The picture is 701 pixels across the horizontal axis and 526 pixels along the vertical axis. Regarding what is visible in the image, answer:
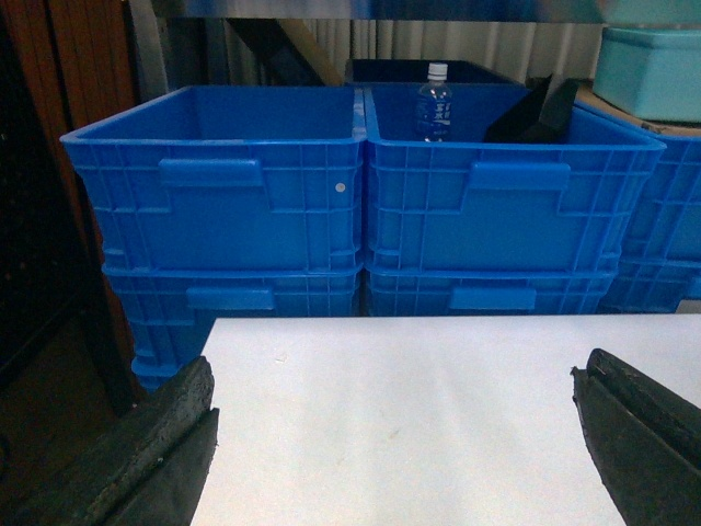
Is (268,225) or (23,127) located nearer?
(268,225)

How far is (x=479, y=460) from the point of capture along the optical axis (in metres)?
0.364

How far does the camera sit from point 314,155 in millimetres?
445

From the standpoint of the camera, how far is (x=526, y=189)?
460 mm

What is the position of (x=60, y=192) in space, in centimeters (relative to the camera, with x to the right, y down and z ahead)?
(-58.8, -16.0, 86.0)

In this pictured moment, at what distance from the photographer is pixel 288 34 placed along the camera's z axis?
1.165 metres

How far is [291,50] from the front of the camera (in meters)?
1.180

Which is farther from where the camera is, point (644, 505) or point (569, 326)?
point (569, 326)

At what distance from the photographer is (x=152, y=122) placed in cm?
60.3

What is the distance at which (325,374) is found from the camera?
452mm

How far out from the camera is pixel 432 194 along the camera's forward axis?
479mm

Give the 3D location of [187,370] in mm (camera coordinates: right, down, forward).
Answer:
(-37, 21, 95)

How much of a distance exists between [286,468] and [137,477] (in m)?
0.311

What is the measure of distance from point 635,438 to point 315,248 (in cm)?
43.7

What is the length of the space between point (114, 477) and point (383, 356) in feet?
1.366

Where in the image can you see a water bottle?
(435, 103)

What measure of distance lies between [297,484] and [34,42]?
86.2 centimetres

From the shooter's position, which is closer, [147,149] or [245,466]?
[245,466]
